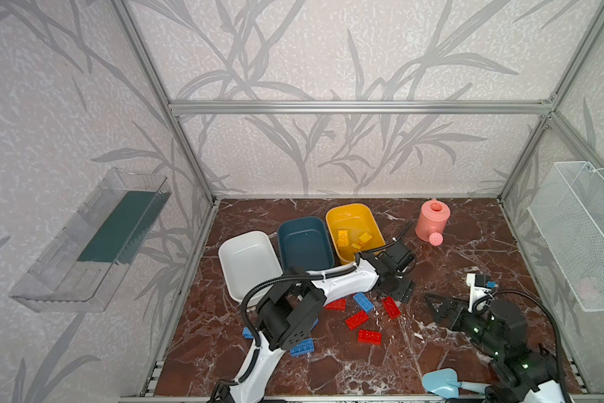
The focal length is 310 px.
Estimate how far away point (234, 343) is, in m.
0.87
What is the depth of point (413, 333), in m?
0.89
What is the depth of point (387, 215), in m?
1.18
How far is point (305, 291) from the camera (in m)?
0.57
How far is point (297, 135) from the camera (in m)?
1.06
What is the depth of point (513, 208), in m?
1.22
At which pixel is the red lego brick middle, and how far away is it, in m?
(361, 317), 0.896 m
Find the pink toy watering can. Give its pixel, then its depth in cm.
(434, 213), 102.2 cm
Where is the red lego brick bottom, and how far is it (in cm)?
(371, 337), 85.9 cm
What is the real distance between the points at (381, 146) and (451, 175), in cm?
31.8
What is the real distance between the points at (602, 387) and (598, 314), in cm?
18.9
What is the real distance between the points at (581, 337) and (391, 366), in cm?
55.6
